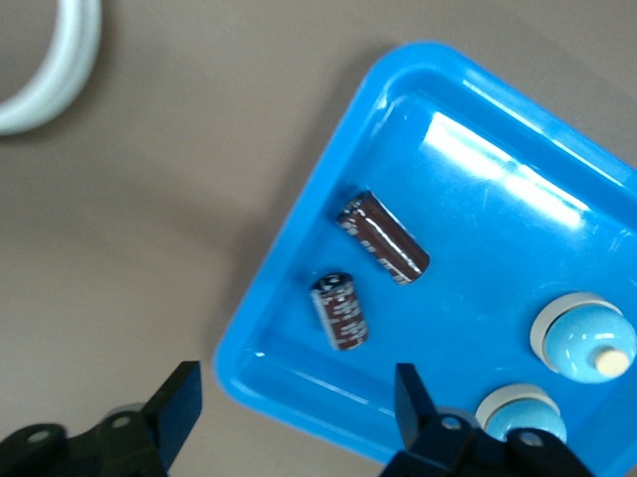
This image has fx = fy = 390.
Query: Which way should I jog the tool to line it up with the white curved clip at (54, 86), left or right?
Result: Left.
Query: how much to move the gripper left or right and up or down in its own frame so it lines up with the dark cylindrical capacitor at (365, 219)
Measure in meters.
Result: 0.037 m right and 0.070 m up.
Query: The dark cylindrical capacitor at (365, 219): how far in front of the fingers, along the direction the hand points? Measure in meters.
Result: About 0.075 m.
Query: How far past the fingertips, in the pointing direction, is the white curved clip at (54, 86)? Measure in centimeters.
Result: About 6.1 cm.
